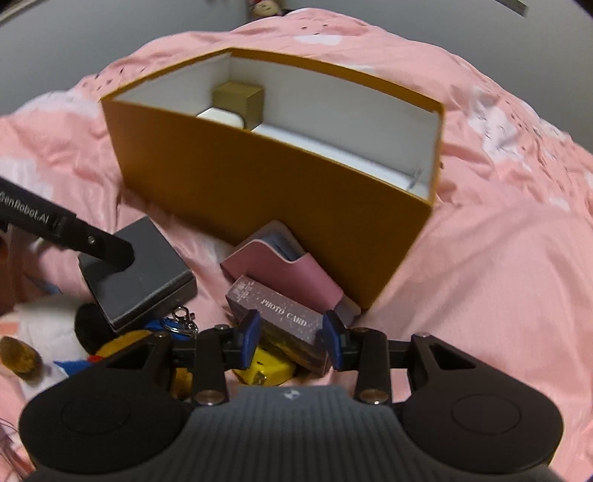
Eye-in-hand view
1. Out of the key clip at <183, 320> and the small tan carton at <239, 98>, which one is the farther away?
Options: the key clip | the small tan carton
the small tan carton
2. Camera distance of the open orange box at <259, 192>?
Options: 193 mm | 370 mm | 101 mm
193 mm
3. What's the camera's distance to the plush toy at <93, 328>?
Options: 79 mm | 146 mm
146 mm
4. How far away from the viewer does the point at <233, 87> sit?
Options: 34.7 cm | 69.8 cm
34.7 cm
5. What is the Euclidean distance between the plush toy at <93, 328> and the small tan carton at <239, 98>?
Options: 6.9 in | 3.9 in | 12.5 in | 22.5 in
12.5 in
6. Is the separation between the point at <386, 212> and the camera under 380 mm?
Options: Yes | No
Yes
